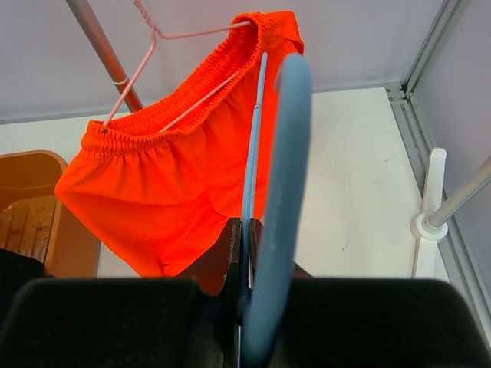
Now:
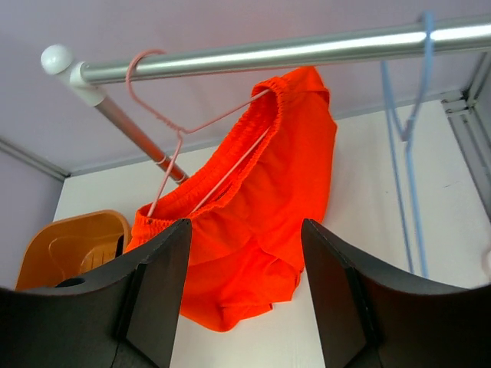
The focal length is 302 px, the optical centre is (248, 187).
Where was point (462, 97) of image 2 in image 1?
[402, 89]
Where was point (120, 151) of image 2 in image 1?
[58, 100]
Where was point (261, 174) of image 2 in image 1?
[226, 116]
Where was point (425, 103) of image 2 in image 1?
[373, 88]
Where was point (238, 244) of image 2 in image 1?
[191, 194]
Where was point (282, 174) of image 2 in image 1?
[246, 122]
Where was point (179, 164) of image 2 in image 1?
hidden
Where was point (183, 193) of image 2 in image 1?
[143, 118]
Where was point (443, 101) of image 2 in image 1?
[386, 90]
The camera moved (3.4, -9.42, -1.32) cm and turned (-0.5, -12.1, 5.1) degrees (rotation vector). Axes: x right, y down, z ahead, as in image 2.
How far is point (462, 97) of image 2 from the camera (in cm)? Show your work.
Same point in image 1: (402, 89)
Lens distortion: small
Corrected for the turn = (402, 89) rotated by (0.5, 12.1, -5.1) degrees = (483, 53)
Disparity in y = 53 - 97 = -44 px
Pixels from centre = 53 - 187 = -134 px
Depth = (focal length * move down - pixels from centre * move ahead) / disparity = (302 * (-9.42) - (-134) * (-1.32)) / (-44) = (-2844.84 - 176.88) / (-44) = -3021.72 / (-44) = 68.7 cm
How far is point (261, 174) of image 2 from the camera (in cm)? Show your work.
Same point in image 1: (226, 116)
Lens distortion: small
Corrected for the turn = (226, 116) rotated by (0.5, 12.1, -5.1) degrees = (284, 112)
Disparity in y = 112 - 174 = -62 px
Pixels from centre = 112 - 187 = -75 px
Depth = (focal length * move down - pixels from centre * move ahead) / disparity = (302 * (-9.42) - (-75) * (-1.32)) / (-62) = (-2844.84 - 99) / (-62) = -2943.84 / (-62) = 47.5 cm
